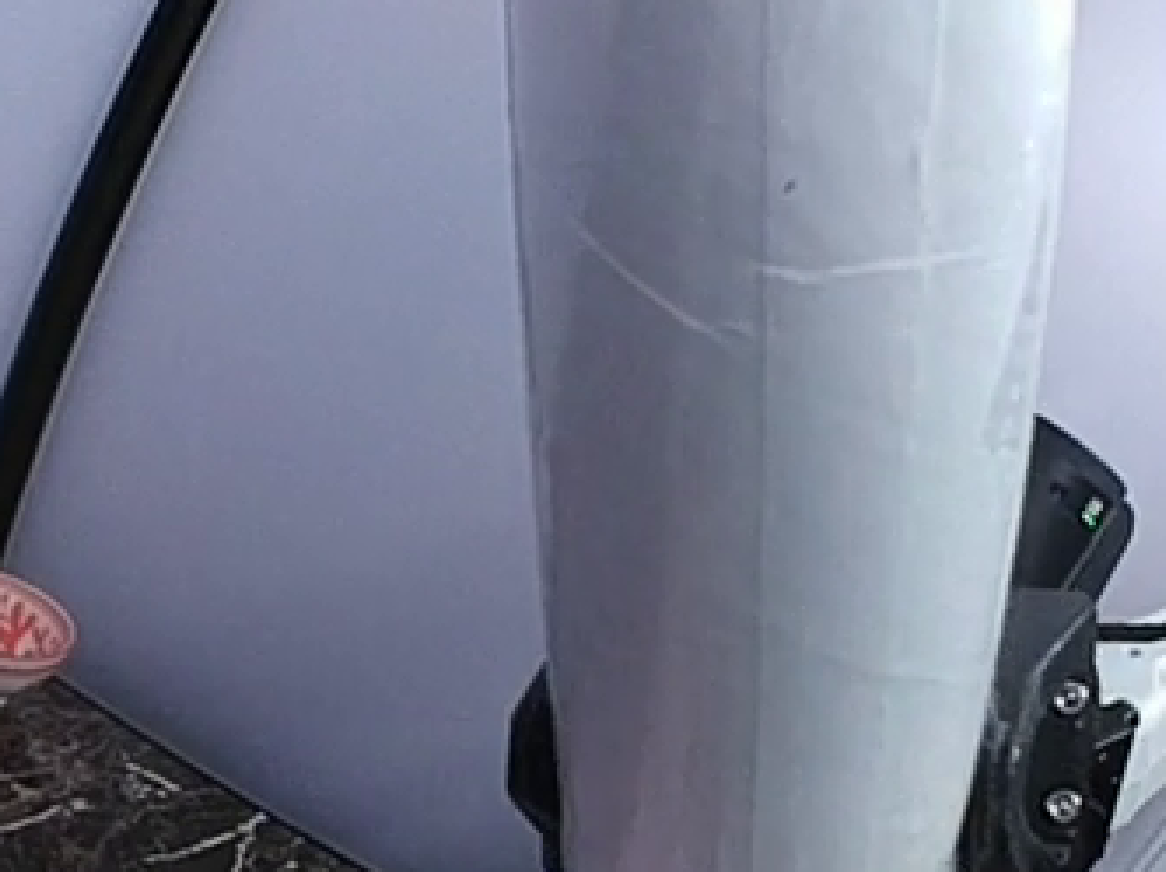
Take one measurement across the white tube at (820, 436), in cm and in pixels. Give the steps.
Actual size ≈ 5.6 cm
Edge pixels: (537, 436), (1027, 436)
Size in pixels = 1027 - 537 = 490 px
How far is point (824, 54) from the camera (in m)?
0.104
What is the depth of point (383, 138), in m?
0.766
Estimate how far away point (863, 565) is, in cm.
12.9
